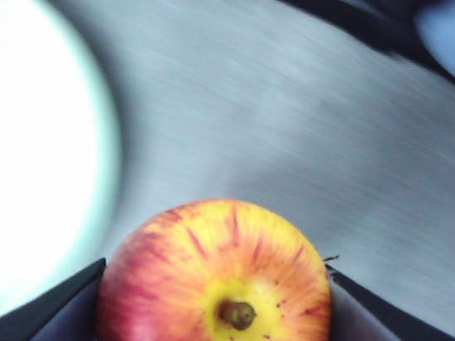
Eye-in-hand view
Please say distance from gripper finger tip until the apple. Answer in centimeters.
~3.8 centimeters
